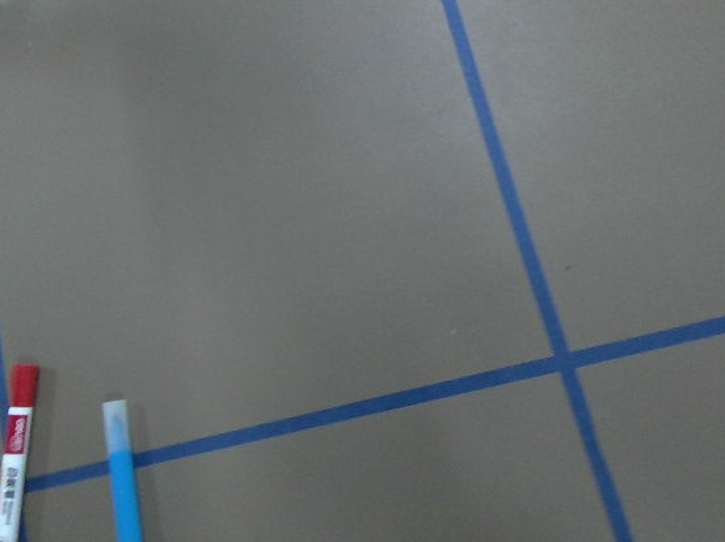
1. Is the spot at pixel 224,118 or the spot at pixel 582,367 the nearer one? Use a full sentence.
Comparing the spot at pixel 224,118 with the spot at pixel 582,367, the nearer to the camera is the spot at pixel 582,367.
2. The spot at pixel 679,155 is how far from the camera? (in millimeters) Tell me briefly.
The depth of the spot at pixel 679,155 is 375 mm.
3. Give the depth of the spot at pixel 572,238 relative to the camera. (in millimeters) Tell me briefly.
The spot at pixel 572,238 sits 378 mm from the camera.
